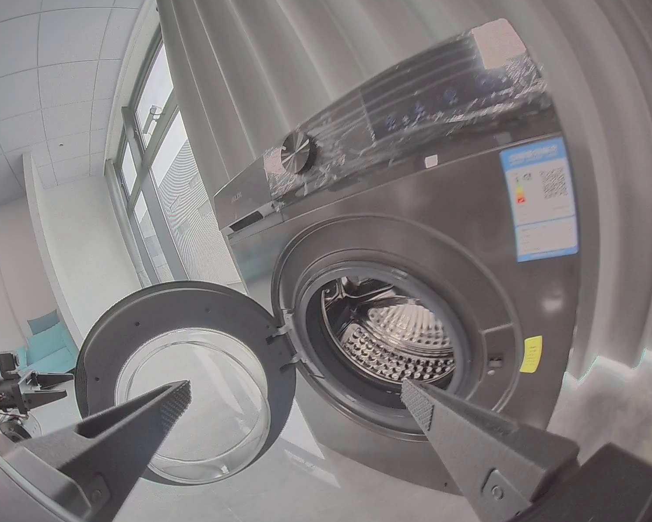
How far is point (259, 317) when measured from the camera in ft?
1.43

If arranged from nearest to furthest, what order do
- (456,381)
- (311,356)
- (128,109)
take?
(456,381) < (311,356) < (128,109)

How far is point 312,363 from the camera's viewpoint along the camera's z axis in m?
0.46

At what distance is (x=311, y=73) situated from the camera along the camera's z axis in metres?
0.67

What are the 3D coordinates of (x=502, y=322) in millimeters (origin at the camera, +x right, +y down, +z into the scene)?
(212, 71, 233)

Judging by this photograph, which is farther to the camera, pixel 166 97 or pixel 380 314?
pixel 166 97

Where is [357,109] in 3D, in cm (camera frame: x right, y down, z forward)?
(4.1, -17.8, 24.1)

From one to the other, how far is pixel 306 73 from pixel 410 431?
1063mm

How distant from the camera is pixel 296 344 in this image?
45.9cm

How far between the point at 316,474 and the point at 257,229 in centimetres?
73.4

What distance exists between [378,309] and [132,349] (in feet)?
2.07

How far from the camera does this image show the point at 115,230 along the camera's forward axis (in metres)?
2.67

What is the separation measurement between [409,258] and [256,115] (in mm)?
882

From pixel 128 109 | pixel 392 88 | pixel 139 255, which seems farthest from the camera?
pixel 139 255

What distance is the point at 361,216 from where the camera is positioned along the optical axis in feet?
0.95

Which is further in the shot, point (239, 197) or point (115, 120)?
point (115, 120)

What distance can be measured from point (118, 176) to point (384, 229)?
4.27 m

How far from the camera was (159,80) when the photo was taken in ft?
4.54

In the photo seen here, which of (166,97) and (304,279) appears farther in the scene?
(166,97)

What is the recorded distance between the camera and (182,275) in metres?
2.29

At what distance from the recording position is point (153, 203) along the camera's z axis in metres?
2.11

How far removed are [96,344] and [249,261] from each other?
1.108ft

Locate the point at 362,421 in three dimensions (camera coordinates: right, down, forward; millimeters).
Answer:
(85, 334, 417)
